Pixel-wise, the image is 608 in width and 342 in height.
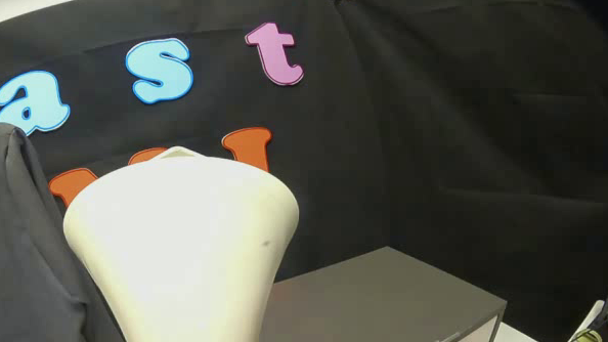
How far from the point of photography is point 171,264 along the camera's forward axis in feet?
0.343

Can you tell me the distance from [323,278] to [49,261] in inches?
18.18

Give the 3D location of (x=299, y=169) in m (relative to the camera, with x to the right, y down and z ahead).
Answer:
(-0.015, -0.007, 1.195)

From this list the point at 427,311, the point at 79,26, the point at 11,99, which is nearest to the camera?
the point at 427,311

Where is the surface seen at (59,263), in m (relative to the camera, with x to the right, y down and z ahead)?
(-0.231, 0.092, 0.246)

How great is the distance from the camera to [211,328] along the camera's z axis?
99 mm

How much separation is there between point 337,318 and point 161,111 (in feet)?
2.681

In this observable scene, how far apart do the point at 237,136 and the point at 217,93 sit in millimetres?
175

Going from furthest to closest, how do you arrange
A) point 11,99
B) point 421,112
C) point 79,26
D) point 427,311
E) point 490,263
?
point 421,112
point 490,263
point 79,26
point 11,99
point 427,311

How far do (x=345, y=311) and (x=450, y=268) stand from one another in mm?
955

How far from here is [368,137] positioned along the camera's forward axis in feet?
4.534

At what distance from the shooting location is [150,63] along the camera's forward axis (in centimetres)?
92.2

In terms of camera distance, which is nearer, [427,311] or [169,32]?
[427,311]

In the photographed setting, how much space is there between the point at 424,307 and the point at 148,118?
88.6 centimetres

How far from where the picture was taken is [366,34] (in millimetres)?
1358

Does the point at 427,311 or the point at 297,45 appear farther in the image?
the point at 297,45

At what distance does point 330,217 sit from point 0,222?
3.652 ft

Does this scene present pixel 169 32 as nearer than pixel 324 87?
Yes

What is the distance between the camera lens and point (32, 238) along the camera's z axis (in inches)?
9.58

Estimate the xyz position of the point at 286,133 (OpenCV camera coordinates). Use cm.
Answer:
(-5.6, -15.0, 117.4)

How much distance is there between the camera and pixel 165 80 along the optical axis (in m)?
0.945

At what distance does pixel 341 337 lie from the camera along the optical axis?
400 millimetres

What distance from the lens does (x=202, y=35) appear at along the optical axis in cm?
102.3
